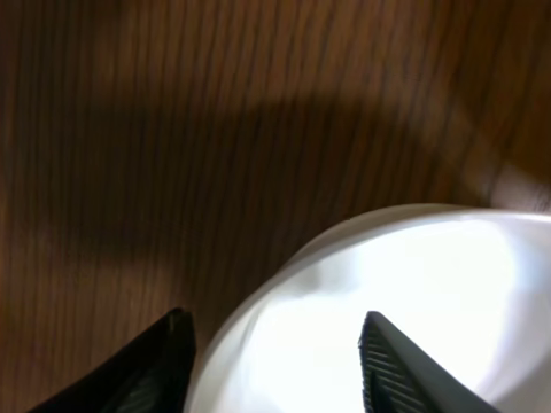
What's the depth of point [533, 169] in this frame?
4.0 inches.

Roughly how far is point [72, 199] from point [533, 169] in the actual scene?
5.4 inches.

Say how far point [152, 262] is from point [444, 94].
4.0 inches.

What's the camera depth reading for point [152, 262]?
4.9 inches.

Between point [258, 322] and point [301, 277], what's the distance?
0.8 inches.

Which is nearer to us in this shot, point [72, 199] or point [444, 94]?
Point [444, 94].

